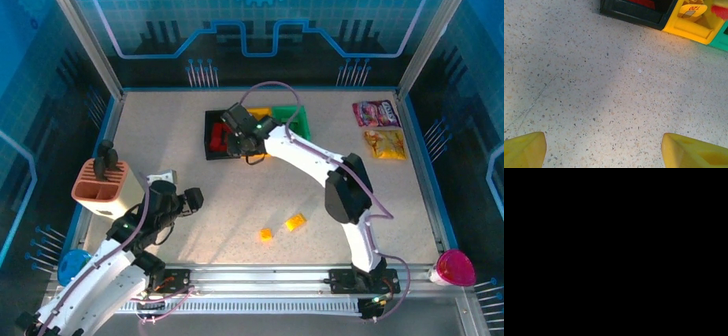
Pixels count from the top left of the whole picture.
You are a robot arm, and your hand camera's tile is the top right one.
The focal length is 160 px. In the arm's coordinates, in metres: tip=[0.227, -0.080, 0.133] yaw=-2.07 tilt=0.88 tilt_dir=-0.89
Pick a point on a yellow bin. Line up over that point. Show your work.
Yellow bin: pixel (688, 24)
Spot straight below the gripper: (562, 137)
Gap right in the image ≈ 0.203 m
Gap up in the image ≈ 0.197 m
Image right, in the arm's axes = (cos(yaw), sin(yaw)) = (cos(-2.07), sin(-2.07)) = (-0.479, -0.878)
Image up, in the arm's axes = (-sin(yaw), cos(yaw)) = (0.878, -0.479)
Move = gap right * image right + gap up * image up = 0.203 * (-0.479, -0.878) + 0.197 * (0.878, -0.479) = (0.076, -0.273) m
Goal = tip + move = (0.227, -0.080) + (0.076, -0.273) = (0.303, -0.353) m
Distance to move = sqrt(0.076^2 + (-0.273)^2) = 0.283 m
Lined up before the move (within 0.02 m)? 0.283 >= 0.02, so no
